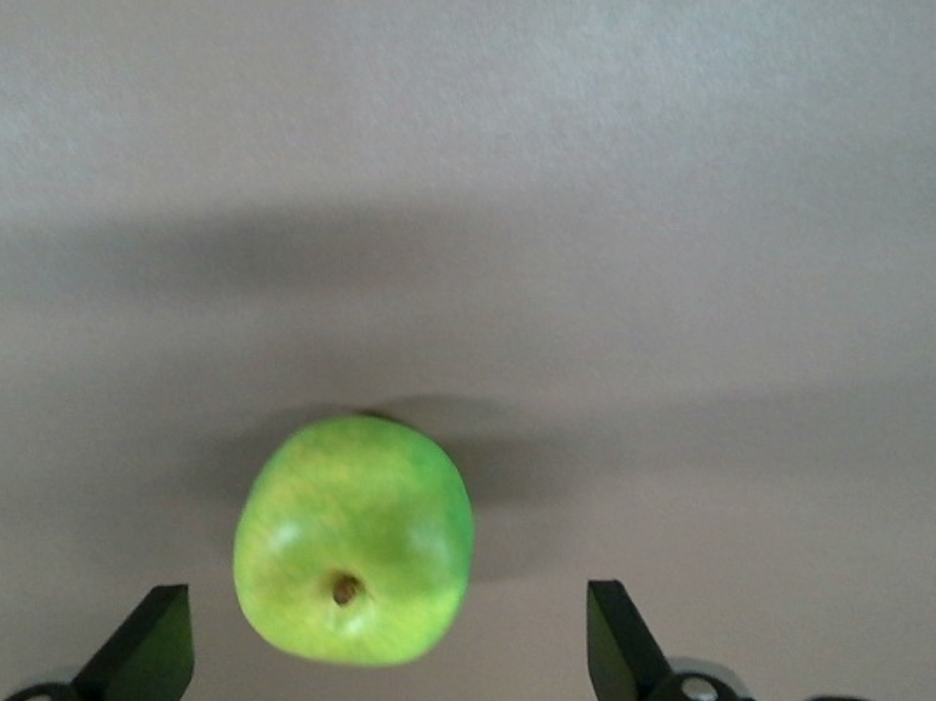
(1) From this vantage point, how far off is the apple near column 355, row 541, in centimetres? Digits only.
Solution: 19.5
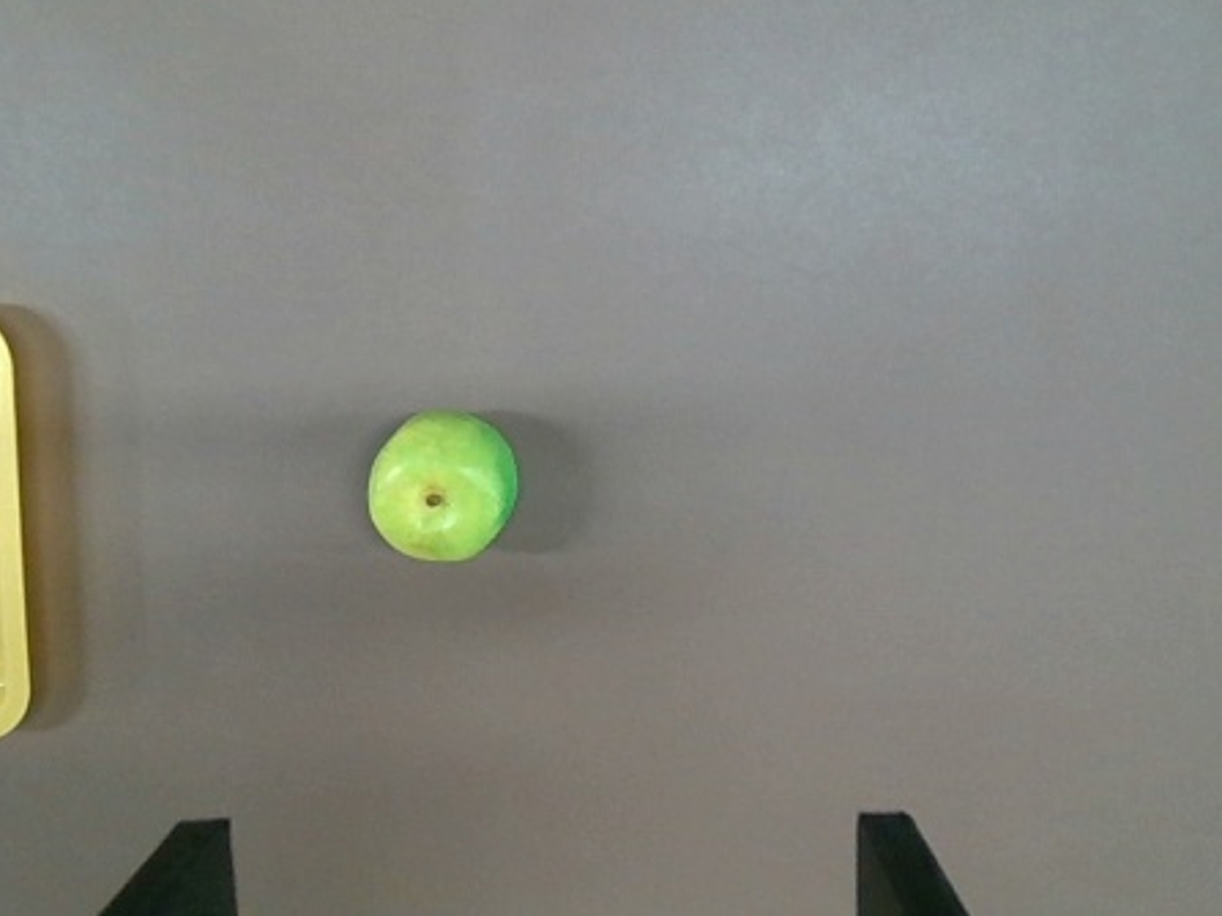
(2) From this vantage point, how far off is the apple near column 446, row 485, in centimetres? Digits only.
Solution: 54.7
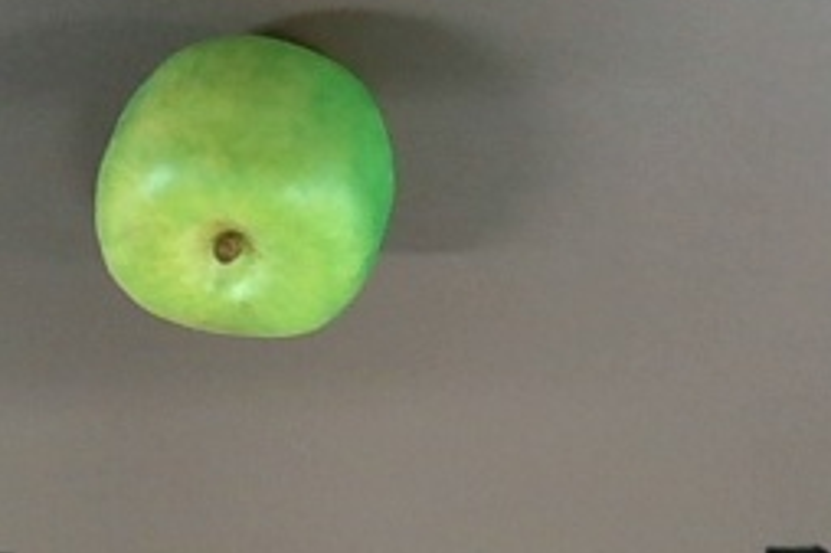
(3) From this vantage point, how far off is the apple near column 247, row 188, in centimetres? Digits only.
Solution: 31.2
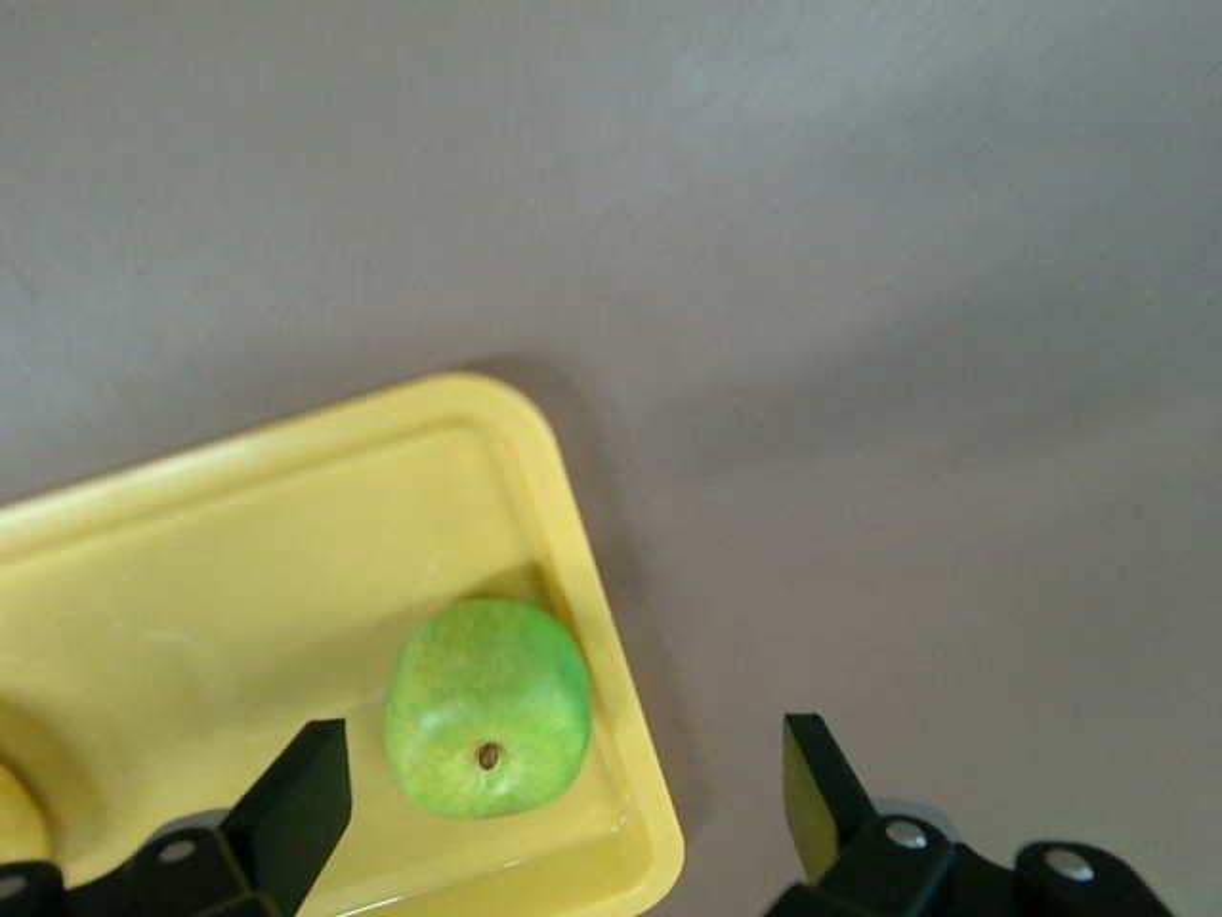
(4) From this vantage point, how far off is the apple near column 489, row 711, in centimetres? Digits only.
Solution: 25.4
